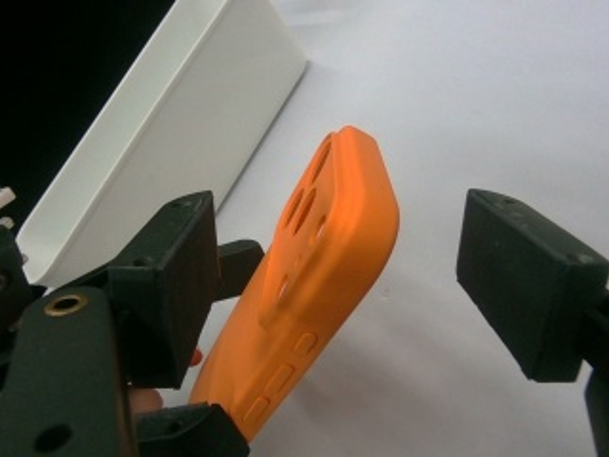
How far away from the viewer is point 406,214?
0.798 ft

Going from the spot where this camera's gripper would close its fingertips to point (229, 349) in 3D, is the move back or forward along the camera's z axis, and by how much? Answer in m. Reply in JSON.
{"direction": "forward", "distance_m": 0.031}

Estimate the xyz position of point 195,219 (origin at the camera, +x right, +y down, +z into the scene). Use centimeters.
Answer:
(-2.4, -0.2, 9.1)

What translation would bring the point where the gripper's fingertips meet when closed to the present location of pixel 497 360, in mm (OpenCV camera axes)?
(75, 52, 68)

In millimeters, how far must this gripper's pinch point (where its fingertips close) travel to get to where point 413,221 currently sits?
137

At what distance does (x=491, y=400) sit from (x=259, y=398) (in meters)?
0.12

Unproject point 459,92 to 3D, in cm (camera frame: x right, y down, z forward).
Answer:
(9.9, -8.6, 26.0)

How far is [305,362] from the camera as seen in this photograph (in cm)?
10.3

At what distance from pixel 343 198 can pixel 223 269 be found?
0.10 metres

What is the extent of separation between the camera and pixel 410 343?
20.7 centimetres

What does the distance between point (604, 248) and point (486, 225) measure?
4.66 inches

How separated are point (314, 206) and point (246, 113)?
0.807 ft

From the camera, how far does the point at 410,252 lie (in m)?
0.23

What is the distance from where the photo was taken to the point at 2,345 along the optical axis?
0.16 m

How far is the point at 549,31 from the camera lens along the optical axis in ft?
0.79

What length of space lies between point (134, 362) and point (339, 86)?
0.30 meters

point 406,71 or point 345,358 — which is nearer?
point 345,358

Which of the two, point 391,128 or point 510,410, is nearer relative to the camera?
point 510,410

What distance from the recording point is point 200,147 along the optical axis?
0.32 m

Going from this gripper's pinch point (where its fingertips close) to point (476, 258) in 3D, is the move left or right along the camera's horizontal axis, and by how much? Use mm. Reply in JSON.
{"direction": "right", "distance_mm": 32}

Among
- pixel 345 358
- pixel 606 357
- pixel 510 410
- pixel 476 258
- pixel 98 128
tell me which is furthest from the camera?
pixel 98 128

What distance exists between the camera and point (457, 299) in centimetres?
20.3

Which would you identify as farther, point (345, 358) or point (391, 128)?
point (391, 128)

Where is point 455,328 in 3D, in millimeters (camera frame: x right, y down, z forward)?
(73, 48, 197)

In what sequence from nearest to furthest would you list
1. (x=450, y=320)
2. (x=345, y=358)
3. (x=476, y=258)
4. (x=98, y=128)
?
1. (x=476, y=258)
2. (x=450, y=320)
3. (x=345, y=358)
4. (x=98, y=128)

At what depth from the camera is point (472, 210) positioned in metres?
0.10

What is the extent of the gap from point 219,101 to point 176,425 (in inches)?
10.26
